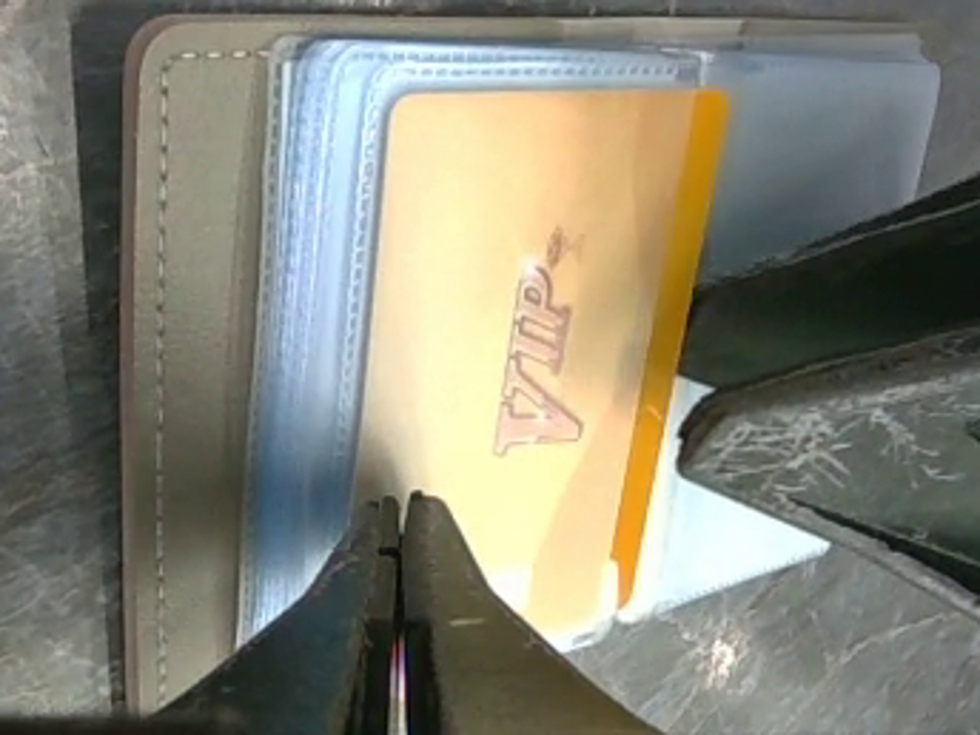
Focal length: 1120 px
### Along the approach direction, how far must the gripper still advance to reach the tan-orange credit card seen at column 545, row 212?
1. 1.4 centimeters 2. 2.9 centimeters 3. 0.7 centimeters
2

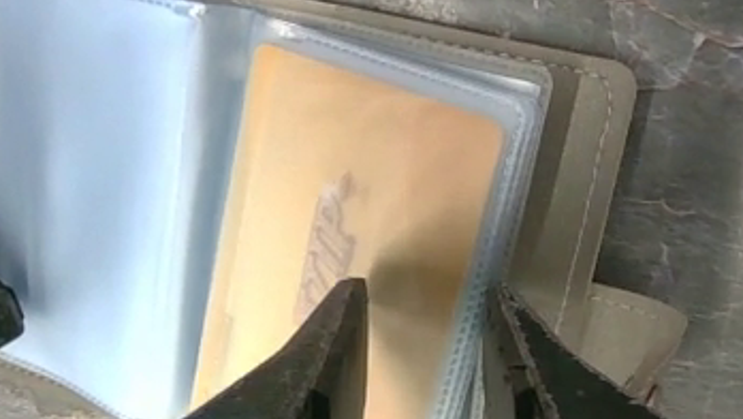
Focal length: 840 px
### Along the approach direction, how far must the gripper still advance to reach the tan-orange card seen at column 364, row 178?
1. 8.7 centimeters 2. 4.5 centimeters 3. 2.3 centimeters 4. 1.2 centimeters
3

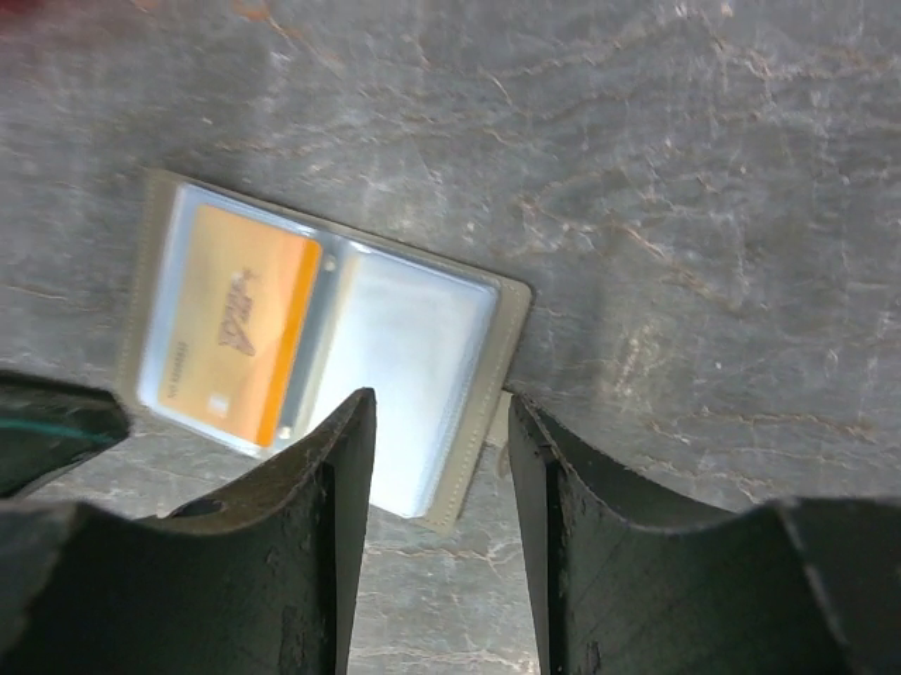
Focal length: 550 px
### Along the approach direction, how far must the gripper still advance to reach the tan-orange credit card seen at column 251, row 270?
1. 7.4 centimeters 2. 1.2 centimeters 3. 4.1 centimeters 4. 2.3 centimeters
1

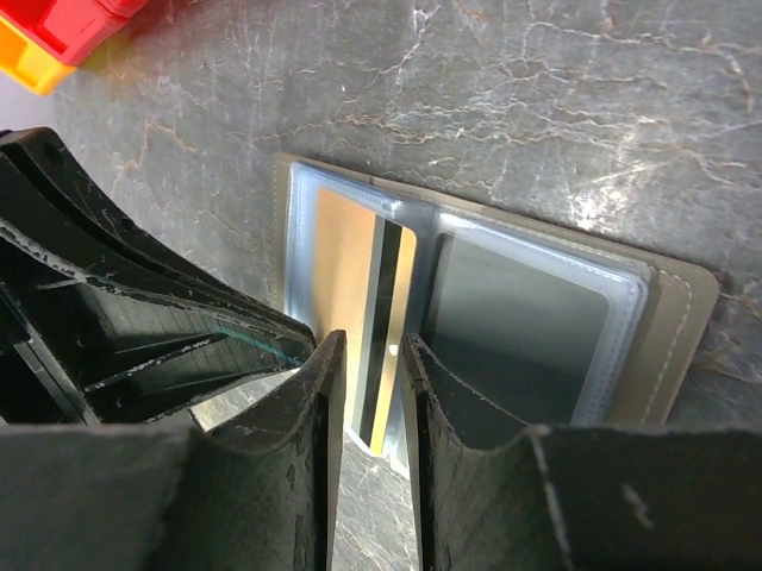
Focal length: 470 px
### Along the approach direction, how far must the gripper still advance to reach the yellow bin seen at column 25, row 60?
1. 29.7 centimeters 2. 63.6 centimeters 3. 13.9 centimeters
1

